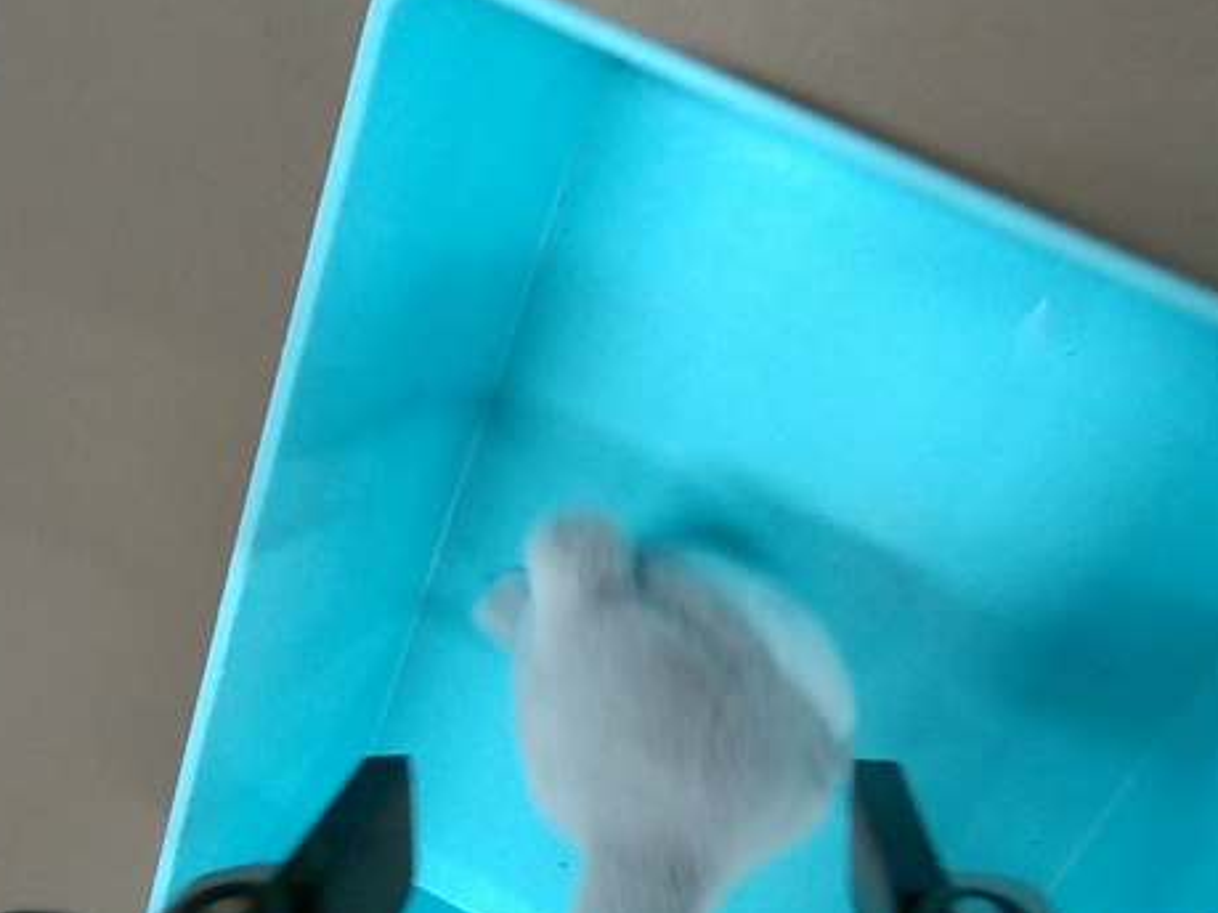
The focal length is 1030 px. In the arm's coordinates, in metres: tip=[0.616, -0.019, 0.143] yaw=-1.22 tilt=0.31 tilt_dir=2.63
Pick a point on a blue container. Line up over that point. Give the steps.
Blue container: at (1166, 574)
Where the gripper would land: (713, 656)
Offset right in the image ≈ 0.107 m
Offset up in the image ≈ -0.006 m, ignoring height (the point only appears above the landing spot because of the viewpoint)
Image right, in the arm's axes = (cos(yaw), sin(yaw)) = (cos(-1.22), sin(-1.22)) = (0.344, -0.939)
Image up, in the arm's axes = (-sin(yaw), cos(yaw)) = (0.939, 0.344)
Move = offset right × image right + offset up × image up = 0.107 × (0.344, -0.939) + (-0.006) × (0.939, 0.344) = (0.031, -0.103) m
New position = tip + move = (0.616, -0.019) + (0.031, -0.103) = (0.647, -0.122) m
Length of the move = √(0.031² + (-0.103)²) = 0.108 m
Lined up to begin with (within 0.02 m)? 0.108 ≥ 0.02, so no
